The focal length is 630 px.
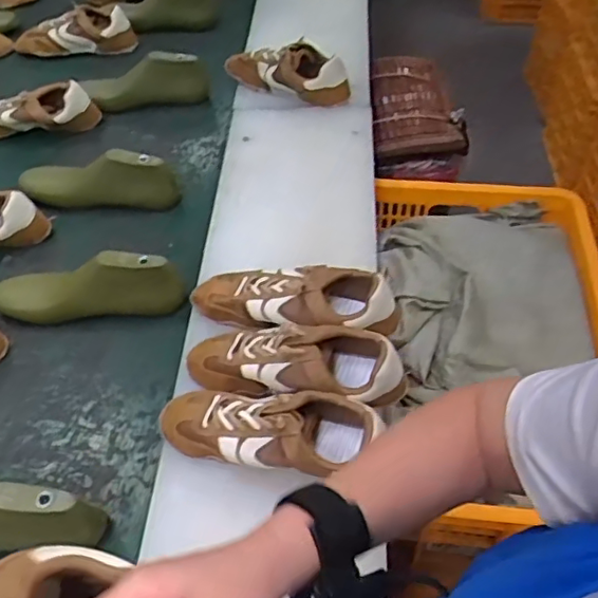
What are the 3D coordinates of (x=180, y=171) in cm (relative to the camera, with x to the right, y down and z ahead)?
(-21.5, -23.0, 113.2)

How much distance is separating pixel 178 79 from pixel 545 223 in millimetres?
738

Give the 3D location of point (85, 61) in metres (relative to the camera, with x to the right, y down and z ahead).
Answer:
(-0.480, -0.533, 1.405)

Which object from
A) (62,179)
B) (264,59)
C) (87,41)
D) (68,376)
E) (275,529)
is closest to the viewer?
(275,529)

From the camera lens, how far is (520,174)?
2741 millimetres

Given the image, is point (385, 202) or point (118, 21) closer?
point (385, 202)

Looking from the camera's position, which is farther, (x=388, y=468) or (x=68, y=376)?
(x=68, y=376)

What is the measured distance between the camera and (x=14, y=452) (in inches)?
29.88

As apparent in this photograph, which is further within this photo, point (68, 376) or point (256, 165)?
point (256, 165)

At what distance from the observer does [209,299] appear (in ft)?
2.569

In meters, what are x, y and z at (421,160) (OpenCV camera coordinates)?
(0.265, -0.302, 1.360)

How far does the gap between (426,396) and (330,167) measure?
0.467 meters

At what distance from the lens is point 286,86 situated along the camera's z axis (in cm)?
113.2

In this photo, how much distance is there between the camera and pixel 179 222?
104.9 centimetres

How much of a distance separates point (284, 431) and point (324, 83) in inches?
27.71

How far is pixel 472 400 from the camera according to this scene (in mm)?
416

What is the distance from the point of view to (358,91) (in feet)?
3.798

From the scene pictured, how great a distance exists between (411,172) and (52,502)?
102.8 centimetres

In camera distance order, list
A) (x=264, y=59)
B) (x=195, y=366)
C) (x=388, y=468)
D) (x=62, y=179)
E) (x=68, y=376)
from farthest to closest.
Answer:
(x=264, y=59)
(x=62, y=179)
(x=68, y=376)
(x=195, y=366)
(x=388, y=468)

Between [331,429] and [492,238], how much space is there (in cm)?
54.1

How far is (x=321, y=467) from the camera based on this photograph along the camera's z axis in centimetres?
60.7

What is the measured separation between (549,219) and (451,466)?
0.863 metres

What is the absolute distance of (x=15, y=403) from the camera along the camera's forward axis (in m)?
0.801
